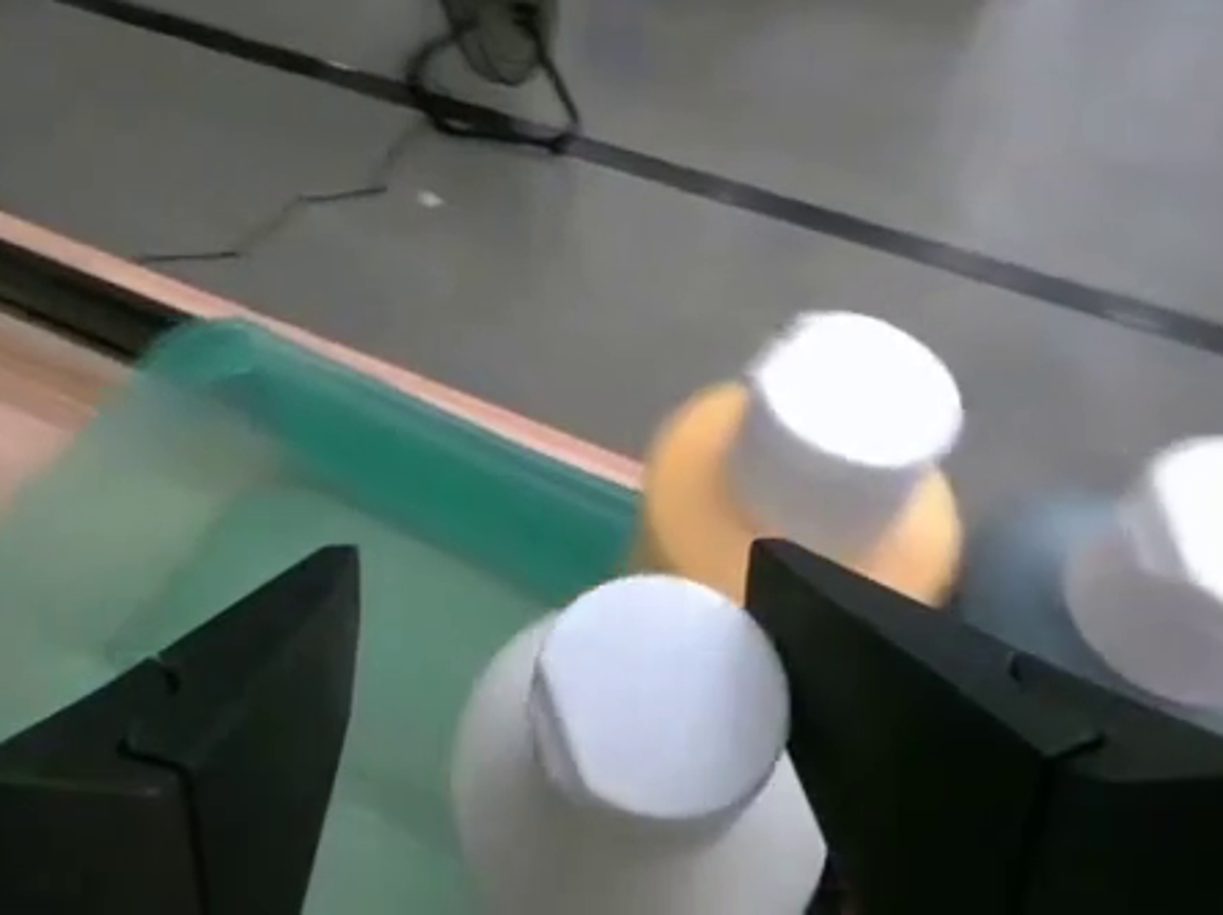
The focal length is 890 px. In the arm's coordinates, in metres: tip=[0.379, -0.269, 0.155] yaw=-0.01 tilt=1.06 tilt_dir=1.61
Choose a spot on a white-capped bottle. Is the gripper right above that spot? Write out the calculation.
White-capped bottle: pixel (647, 724)
Going straight down, the gripper lands at: (570, 885)
Gap right in the picture ≈ 0.007 m
Gap up in the picture ≈ -0.022 m (as if seen from straight overhead; perspective puts the point's pixel above the landing spot)
Picture right, in the arm's axes = (cos(yaw), sin(yaw)) = (cos(-0.01), sin(-0.01)) = (1.000, -0.010)
Picture up, in the arm's axes = (-sin(yaw), cos(yaw)) = (0.010, 1.000)
Move = gap right × picture right + gap up × picture up = 0.007 × (1.000, -0.010) + (-0.022) × (0.010, 1.000) = (0.007, -0.022) m
Target = tip + move = (0.379, -0.269) + (0.007, -0.022) = (0.386, -0.291) m
Distance to move = √(0.007² + (-0.022)²) = 0.023 m
Lined up (within 0.02 m)? 0.023 ≥ 0.02, so no
